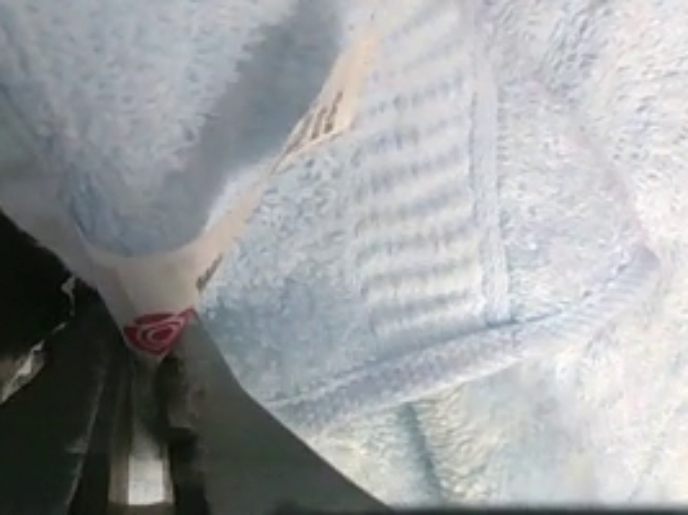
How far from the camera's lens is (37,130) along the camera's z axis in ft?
0.427

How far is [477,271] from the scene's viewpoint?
191 millimetres

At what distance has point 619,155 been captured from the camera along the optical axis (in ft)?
0.671

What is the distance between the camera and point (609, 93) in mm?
196

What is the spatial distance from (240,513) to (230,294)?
0.089 m

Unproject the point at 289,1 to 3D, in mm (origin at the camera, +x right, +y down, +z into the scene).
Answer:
(-8, -37, 146)

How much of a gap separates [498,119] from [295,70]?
0.044 meters

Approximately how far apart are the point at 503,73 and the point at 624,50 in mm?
31

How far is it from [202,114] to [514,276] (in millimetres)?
77

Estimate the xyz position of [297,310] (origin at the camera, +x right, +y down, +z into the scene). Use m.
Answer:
(-0.008, 0.009, 0.172)

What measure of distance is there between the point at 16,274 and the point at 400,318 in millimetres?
74

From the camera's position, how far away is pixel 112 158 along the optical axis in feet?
0.455

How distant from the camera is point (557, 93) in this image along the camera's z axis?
0.615ft

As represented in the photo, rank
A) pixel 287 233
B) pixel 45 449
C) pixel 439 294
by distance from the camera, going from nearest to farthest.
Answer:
pixel 45 449, pixel 287 233, pixel 439 294

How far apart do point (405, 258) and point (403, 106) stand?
0.092ft

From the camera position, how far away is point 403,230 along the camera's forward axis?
177 mm

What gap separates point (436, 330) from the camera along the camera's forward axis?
191mm

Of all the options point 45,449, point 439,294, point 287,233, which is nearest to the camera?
point 45,449

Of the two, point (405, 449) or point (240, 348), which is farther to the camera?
point (405, 449)

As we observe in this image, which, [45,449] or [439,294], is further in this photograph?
[439,294]

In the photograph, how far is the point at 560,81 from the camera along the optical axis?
0.613 feet

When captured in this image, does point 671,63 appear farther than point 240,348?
Yes

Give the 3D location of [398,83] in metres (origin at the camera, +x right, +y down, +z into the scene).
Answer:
(0.008, -0.028, 0.164)
